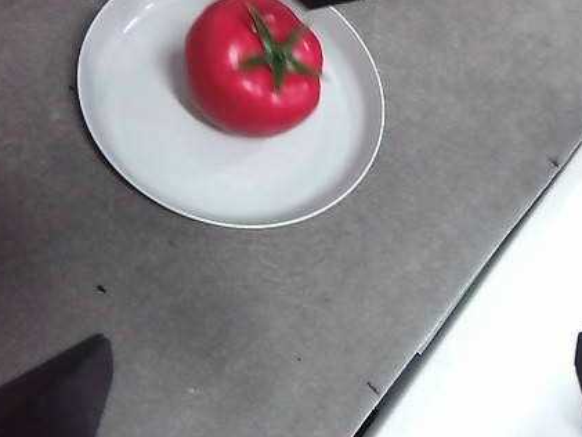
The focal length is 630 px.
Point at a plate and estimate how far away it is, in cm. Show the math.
Pixel: (156, 143)
Edges: (103, 8), (356, 183)
Size in the image = sqrt((356 - 103)**2 + (183 - 8)**2) = 308 px
Physical size ~ 18.8 cm
Depth = focal length * physical size / size in the image = 630 * 18.8 / 308 = 38.5 cm
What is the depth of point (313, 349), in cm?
35.9
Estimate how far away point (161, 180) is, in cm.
36.5
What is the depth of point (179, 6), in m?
0.412
